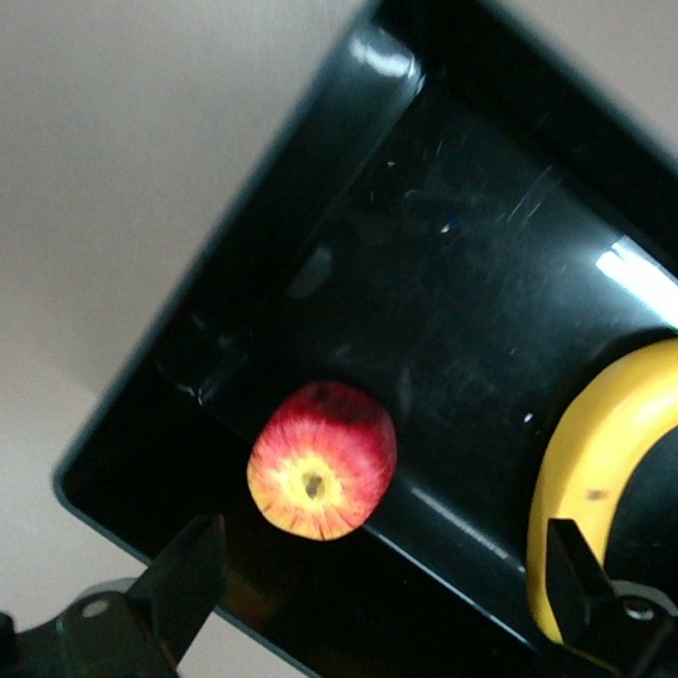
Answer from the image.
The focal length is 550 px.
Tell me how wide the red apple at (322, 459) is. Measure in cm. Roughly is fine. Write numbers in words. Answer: six centimetres
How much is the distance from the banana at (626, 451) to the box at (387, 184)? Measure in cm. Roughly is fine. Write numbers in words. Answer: seventeen centimetres
